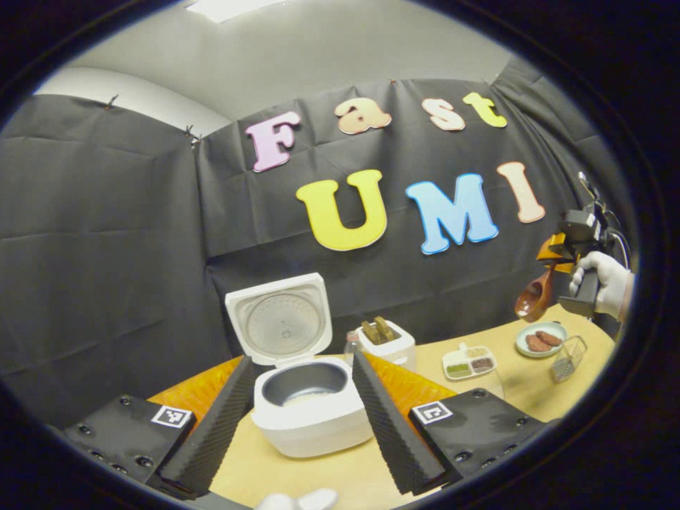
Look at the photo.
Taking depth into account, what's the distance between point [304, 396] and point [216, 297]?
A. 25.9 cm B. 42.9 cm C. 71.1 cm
C. 71.1 cm
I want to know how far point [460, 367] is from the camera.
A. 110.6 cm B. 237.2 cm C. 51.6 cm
C. 51.6 cm
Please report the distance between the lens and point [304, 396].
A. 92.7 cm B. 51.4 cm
B. 51.4 cm
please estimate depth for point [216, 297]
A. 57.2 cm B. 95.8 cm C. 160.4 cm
B. 95.8 cm
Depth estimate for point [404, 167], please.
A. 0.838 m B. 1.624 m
A. 0.838 m
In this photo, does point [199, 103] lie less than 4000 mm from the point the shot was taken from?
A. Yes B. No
A. Yes
